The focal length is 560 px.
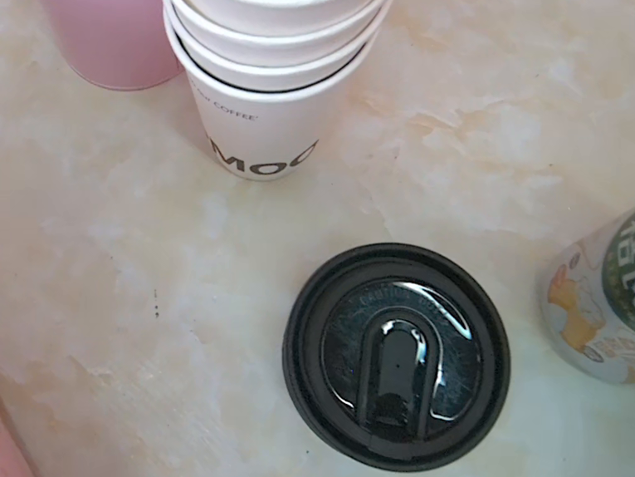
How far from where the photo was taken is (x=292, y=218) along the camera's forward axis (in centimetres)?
32.0

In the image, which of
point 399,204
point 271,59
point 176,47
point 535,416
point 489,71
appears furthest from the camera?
point 489,71

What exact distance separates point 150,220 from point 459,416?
0.175 meters

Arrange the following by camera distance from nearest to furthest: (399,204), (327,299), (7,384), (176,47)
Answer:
(176,47) < (327,299) < (7,384) < (399,204)

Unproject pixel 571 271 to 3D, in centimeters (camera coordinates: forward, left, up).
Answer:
(29.5, -10.6, -1.3)

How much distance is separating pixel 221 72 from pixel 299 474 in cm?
18.5

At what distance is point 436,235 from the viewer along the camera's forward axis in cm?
32.8

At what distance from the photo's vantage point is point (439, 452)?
0.818 feet

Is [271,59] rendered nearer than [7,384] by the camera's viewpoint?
Yes

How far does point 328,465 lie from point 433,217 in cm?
13.3

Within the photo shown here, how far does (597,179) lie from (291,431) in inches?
7.96

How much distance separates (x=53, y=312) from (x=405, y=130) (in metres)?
0.221

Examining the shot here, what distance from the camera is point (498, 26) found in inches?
14.51

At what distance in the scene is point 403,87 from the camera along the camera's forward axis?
0.350 m

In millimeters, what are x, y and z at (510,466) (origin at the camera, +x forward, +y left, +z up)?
(301, -83, -98)

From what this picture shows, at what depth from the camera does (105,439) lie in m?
0.274

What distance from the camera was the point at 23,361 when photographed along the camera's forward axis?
27.7 centimetres

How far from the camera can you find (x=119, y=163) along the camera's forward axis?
0.315m

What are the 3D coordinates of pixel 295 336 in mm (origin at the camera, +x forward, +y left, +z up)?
(258, 12, -40)

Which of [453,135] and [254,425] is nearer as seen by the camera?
[254,425]

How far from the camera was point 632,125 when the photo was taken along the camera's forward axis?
35.9 centimetres

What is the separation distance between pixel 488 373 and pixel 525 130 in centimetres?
15.2

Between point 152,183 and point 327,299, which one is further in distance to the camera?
point 152,183
